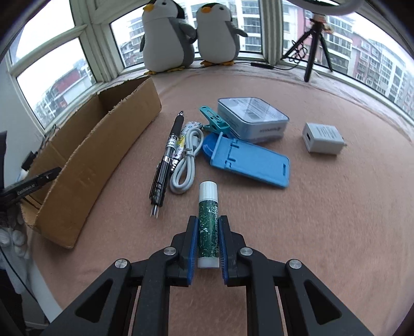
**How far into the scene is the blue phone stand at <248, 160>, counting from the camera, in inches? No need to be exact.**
6 inches

